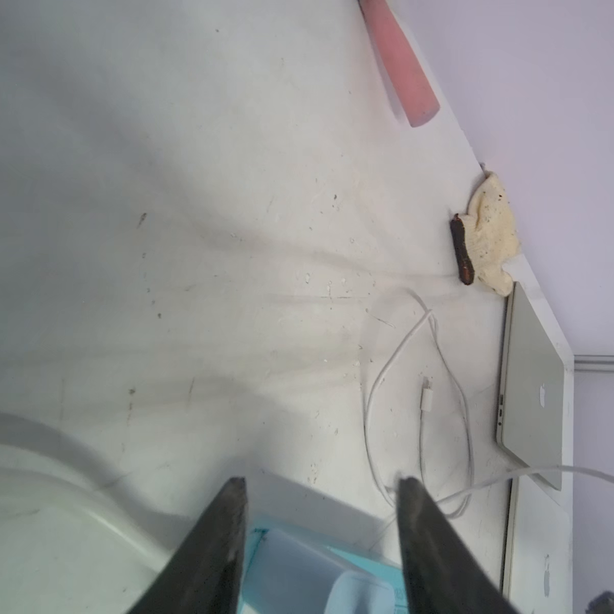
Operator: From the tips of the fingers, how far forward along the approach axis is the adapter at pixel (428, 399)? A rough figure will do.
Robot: The adapter at pixel (428, 399): 17 centimetres.
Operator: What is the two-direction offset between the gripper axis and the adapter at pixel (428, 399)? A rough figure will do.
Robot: You'd move 9 centimetres to the right and 12 centimetres down.
